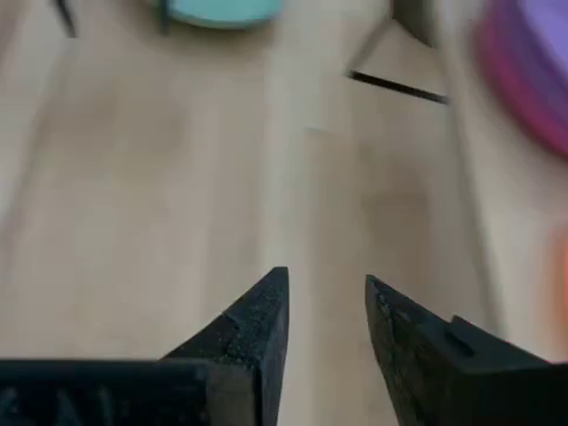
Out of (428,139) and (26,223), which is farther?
(428,139)

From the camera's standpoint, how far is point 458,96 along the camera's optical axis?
0.887ft

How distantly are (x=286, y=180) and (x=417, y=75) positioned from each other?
0.252 metres

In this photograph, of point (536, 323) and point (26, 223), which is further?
point (26, 223)

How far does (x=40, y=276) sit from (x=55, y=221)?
4.2cm

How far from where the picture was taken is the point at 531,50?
9.37 inches

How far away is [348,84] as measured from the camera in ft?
1.455

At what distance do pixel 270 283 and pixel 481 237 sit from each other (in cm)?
18.3

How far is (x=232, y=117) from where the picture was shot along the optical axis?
0.375m

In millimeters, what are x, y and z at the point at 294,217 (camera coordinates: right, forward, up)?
(9, 355, -4)

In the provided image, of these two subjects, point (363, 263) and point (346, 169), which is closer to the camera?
point (363, 263)

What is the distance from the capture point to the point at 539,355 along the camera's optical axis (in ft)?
0.668

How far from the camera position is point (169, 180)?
1.082ft

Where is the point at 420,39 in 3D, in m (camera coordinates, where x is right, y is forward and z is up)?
(0.184, 0.516, 0.234)

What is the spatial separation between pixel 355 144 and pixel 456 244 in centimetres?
15.0

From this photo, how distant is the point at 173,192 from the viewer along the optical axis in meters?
0.327

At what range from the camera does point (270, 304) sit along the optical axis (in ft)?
0.265
